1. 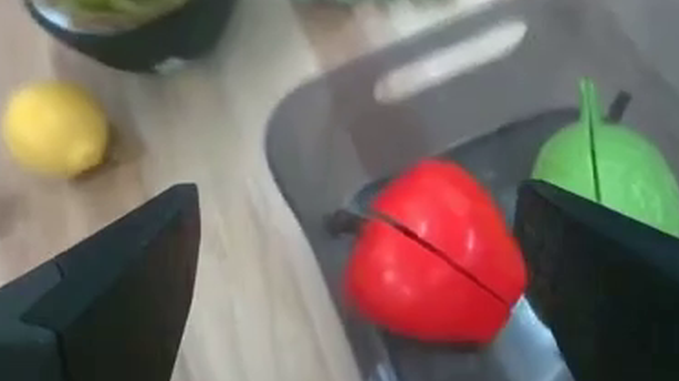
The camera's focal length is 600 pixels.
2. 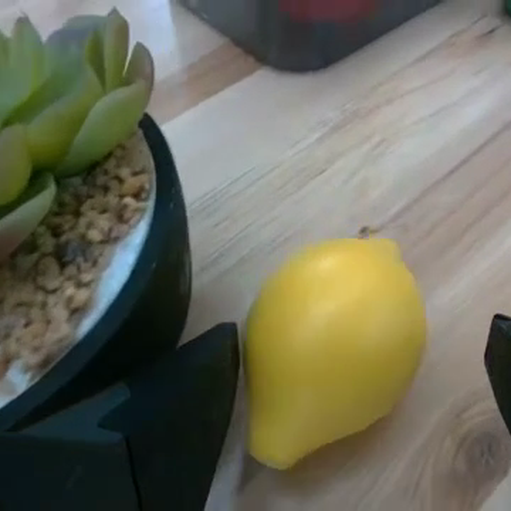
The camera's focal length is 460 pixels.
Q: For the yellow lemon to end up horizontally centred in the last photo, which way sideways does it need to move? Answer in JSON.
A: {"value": "left"}
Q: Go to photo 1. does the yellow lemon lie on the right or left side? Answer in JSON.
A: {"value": "left"}
